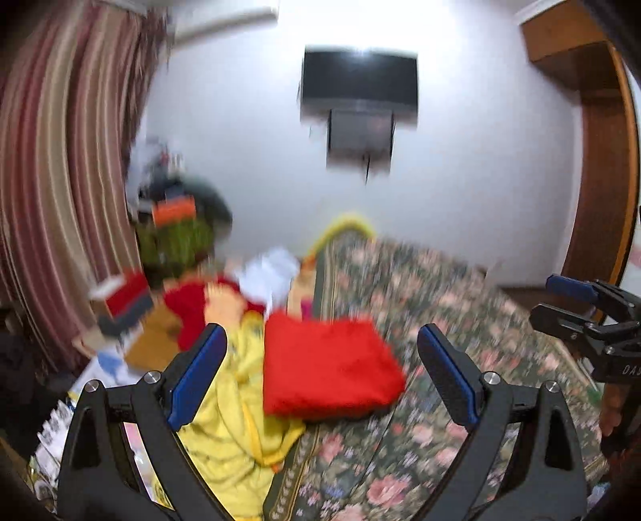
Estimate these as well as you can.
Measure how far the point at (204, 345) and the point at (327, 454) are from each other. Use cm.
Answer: 37.0 cm
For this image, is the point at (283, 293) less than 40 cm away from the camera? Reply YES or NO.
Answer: NO
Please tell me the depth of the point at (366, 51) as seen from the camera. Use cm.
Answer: 114.8 cm
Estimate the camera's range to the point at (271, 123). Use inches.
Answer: 57.7 in
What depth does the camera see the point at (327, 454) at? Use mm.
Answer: 313 mm
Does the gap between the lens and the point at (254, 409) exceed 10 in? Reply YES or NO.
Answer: YES
